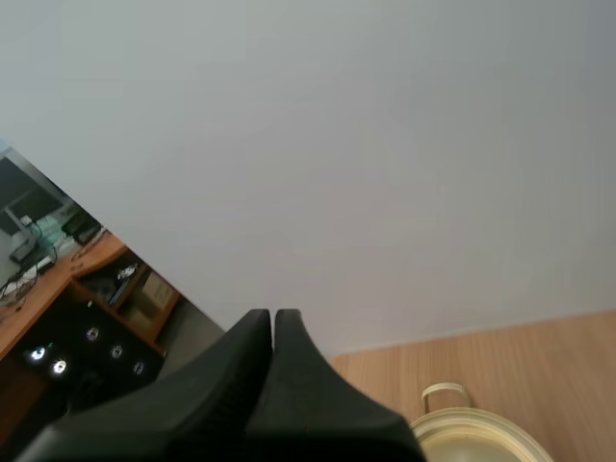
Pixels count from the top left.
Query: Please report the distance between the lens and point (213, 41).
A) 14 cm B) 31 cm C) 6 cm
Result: B) 31 cm
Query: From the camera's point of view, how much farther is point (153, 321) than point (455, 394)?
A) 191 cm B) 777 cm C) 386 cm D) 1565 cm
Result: A) 191 cm
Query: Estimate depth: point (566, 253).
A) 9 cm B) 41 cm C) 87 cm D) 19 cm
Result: B) 41 cm
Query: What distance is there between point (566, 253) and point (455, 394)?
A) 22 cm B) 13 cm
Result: A) 22 cm
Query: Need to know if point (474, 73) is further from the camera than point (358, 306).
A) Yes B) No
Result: B) No
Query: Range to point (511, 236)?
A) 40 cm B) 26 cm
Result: A) 40 cm
